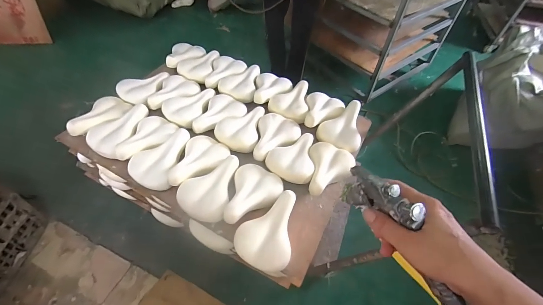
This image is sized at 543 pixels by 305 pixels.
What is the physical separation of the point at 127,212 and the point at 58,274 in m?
0.352

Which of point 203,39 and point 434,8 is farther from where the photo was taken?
point 203,39

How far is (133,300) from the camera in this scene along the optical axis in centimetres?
112.8

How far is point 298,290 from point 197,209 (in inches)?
24.75

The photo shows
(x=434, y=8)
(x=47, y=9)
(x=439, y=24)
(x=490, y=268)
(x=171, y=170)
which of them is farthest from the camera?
(x=47, y=9)

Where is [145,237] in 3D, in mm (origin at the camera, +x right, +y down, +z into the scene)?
(-594, 399, 1272)

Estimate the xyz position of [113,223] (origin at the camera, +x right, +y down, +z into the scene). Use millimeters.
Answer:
(-758, 339, 1298)

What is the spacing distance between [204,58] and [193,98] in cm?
28.4

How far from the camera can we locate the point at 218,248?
93.7 cm

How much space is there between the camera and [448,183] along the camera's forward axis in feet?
4.741

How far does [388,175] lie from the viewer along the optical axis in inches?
61.03

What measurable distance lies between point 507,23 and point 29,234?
3.235 meters

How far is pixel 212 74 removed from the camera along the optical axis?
1264mm

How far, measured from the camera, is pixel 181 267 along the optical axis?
4.022 feet

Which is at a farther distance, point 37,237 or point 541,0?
point 541,0

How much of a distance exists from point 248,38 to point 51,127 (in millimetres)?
1659

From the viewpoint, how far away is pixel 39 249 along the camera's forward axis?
123.5 centimetres

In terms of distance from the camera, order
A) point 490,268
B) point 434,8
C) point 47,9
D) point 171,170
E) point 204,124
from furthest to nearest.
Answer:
point 47,9 > point 434,8 > point 204,124 > point 171,170 > point 490,268

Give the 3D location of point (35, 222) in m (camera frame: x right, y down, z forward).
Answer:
(-1.085, 0.319, 1.242)

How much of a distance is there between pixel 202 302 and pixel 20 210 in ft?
2.893

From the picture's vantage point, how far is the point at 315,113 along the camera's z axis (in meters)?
1.134

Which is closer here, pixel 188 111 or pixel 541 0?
pixel 188 111

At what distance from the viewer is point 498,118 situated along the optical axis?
1.463 metres
